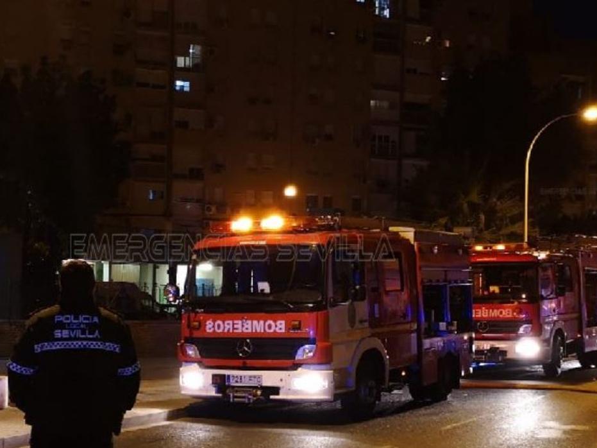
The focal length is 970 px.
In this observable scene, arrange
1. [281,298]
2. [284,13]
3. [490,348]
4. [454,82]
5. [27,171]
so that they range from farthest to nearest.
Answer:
[284,13] → [454,82] → [27,171] → [490,348] → [281,298]

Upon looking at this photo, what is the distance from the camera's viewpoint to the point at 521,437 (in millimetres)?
12112

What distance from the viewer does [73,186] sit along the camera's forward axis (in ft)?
131

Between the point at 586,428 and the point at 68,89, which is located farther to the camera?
the point at 68,89

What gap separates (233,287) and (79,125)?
2862 cm

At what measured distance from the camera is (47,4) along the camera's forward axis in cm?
5159

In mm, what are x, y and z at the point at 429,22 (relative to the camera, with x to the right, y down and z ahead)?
(8774, -13538, 65385)

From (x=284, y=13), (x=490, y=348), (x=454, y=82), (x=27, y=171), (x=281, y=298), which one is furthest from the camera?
(x=284, y=13)

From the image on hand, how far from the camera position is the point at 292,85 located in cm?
5774

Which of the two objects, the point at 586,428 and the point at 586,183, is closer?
the point at 586,428

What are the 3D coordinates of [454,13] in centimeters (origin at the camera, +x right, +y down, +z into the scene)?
(1073, -1441, 6689)

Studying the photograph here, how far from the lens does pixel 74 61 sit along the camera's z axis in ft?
172

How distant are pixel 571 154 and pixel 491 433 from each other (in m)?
37.6

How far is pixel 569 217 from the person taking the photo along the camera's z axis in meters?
52.8

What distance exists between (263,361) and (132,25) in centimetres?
4393

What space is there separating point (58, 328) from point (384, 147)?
57719 mm

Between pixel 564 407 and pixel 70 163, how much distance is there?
28.3m

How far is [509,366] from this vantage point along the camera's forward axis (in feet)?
78.6

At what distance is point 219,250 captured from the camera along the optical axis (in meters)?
13.9

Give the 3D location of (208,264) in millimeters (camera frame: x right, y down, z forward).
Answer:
(-1300, 581, 14004)

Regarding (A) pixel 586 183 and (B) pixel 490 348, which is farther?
(A) pixel 586 183

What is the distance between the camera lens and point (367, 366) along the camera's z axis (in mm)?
13868

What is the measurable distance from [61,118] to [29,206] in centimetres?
431
